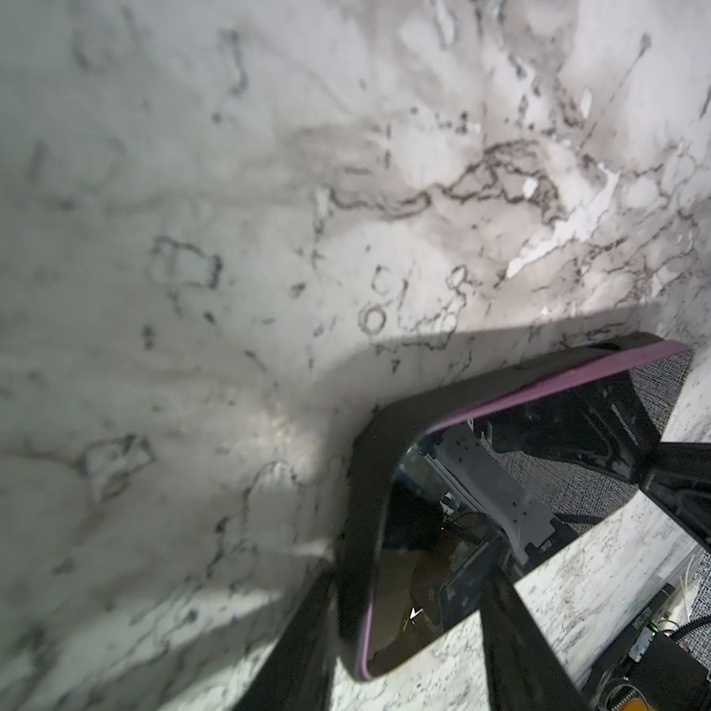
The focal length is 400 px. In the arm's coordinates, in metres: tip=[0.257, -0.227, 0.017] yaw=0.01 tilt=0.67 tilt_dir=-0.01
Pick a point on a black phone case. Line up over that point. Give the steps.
Black phone case: pixel (363, 493)
Where the gripper would land: (397, 587)
Gap right in the picture ≈ -0.005 m
Gap up in the picture ≈ 0.027 m
Picture right, in the arm's axes = (cos(yaw), sin(yaw)) = (cos(0.01), sin(0.01)) = (1.000, 0.010)
Picture up, in the arm's axes = (-sin(yaw), cos(yaw)) = (-0.010, 1.000)
Move = gap right × picture right + gap up × picture up = -0.005 × (1.000, 0.010) + 0.027 × (-0.010, 1.000) = (-0.005, 0.027) m
Goal = tip + move = (0.257, -0.227) + (-0.005, 0.027) = (0.252, -0.200) m
Length of the move = √((-0.005)² + 0.027²) = 0.027 m
Already lined up (within 0.02 m)? 0.027 ≥ 0.02, so no
